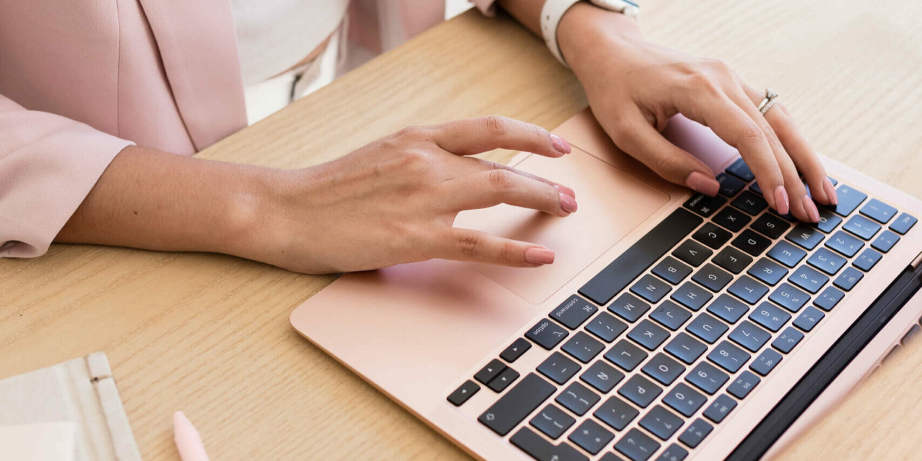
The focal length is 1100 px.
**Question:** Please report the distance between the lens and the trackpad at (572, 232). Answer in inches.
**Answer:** 26in.

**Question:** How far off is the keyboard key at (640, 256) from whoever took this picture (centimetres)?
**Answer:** 64cm.

